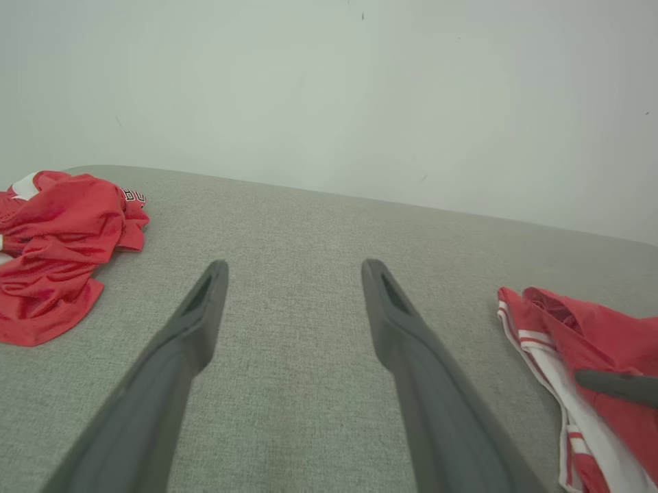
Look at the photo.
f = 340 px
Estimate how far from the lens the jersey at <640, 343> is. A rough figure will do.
274 mm.
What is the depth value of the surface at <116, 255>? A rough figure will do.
268 mm.
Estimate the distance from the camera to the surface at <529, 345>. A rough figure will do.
257 mm.
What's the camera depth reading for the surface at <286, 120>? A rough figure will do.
606 mm.
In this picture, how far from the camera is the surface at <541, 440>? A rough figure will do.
217 mm.
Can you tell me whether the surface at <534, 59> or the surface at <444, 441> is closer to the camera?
The surface at <444, 441>.
